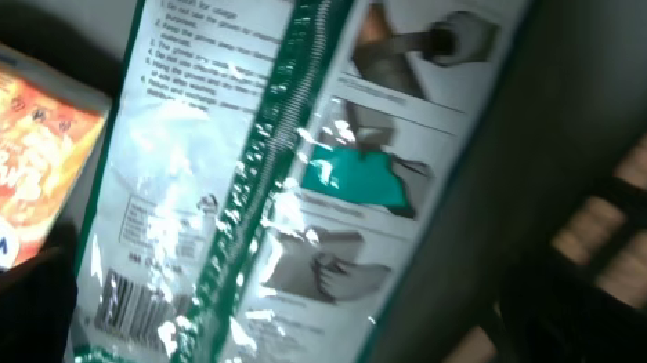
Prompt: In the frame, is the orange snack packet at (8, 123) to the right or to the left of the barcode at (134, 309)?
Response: left

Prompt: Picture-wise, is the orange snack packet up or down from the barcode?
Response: up

